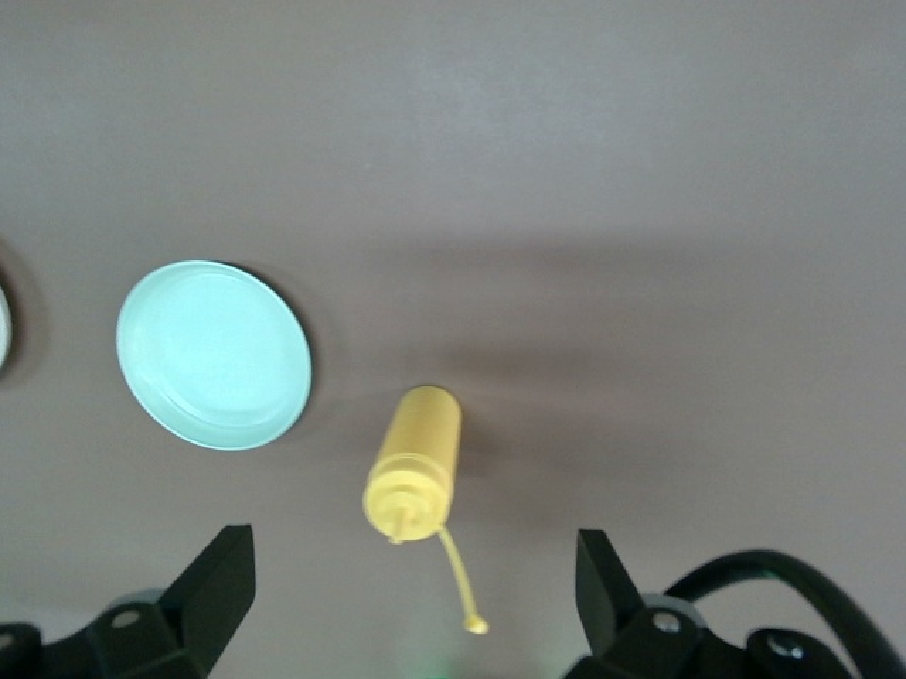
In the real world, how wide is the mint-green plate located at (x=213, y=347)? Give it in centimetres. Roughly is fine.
It's about 20 centimetres across.

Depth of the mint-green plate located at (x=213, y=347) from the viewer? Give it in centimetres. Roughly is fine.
It's roughly 56 centimetres from the lens.

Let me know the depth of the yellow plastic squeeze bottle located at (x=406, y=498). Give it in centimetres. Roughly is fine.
39 centimetres or so.

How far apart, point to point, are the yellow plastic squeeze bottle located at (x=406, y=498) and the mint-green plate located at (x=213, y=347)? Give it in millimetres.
Around 288 millimetres, point to point.

